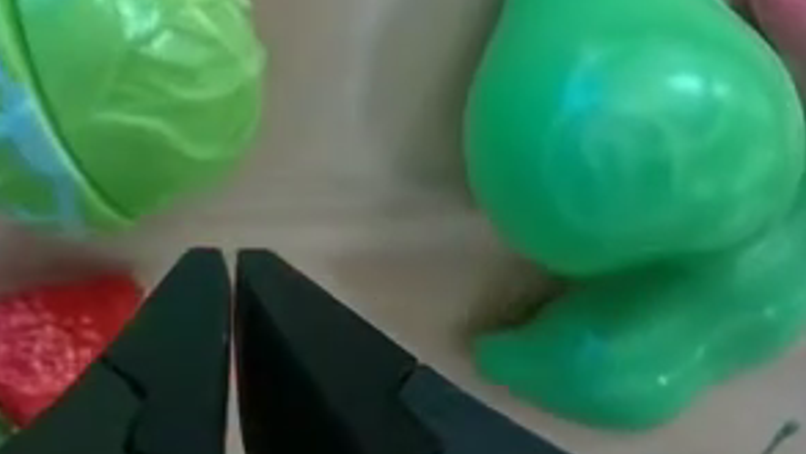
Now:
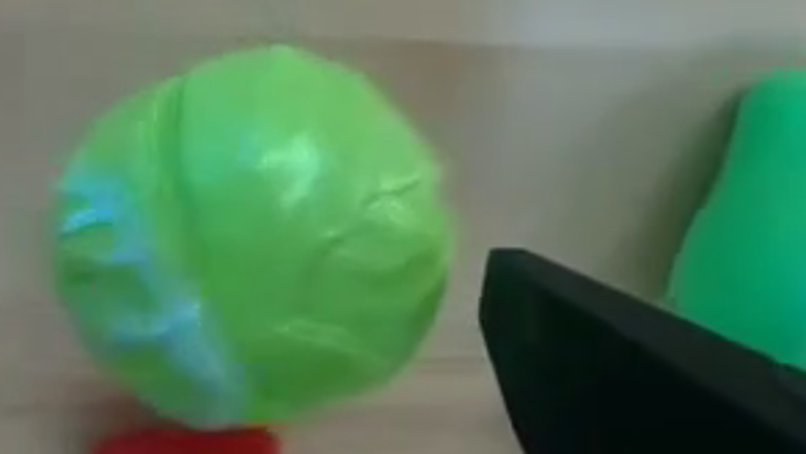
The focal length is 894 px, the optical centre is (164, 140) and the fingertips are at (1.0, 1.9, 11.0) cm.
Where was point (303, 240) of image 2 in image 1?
[117, 42]
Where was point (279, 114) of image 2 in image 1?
out of view
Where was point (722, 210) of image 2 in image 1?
[494, 41]
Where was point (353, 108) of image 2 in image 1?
out of view
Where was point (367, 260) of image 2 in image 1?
[172, 58]
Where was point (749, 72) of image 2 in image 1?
out of view
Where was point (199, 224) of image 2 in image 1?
[28, 35]
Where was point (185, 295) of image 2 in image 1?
[19, 92]
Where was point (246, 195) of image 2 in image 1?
[67, 9]
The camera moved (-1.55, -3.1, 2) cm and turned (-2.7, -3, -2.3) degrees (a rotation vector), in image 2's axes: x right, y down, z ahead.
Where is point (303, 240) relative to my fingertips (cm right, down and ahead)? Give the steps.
In image 1: (117, 42)
Lens distortion: small
Without the rotation = (117, 42) rotated by (2.7, 3, 2.3) degrees = (169, -2)
Disparity in y = -2 - 240 = -242 px
Pixels from centre = -2 - 140 = -142 px
Depth = (focal length · move down - pixels from centre · move ahead) / disparity = (894 · (-3.1) - (-142) · 2) / (-242) = (-2771.4 - (-284)) / (-242) = -2487.4 / (-242) = 10.3 cm
Right of the camera = (x - centre x) · depth / focal length = (303 - 164) · 10.3 / 894 = 1.6 cm
Down from the camera = (y - centre y) · depth / focal length = (240 - 140) · 10.3 / 894 = 1.2 cm
From the fingertips = (right, down, depth) - fingertips = (1.6, 1.2, 10.3) - (1.0, 1.9, 11.0) = (0.6, -0.7, -0.7) cm
Between the fingers? yes
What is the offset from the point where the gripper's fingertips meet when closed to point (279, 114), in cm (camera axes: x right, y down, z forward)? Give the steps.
In image 1: out of view, so can't triangulate
Estimated depth ≈ 10.8 cm
Right of the camera = (x - centre x) · depth / focal length = (279 - 164) · 10.8 / 894 = 1.4 cm
Down from the camera = (y - centre y) · depth / focal length = (114 - 140) · 10.8 / 894 = -0.3 cm
From the fingertips = (right, down, depth) - fingertips = (1.4, -0.3, 10.8) - (1.0, 1.9, 11.0) = (0.4, -2.2, -0.2) cm
Between the fingers? no
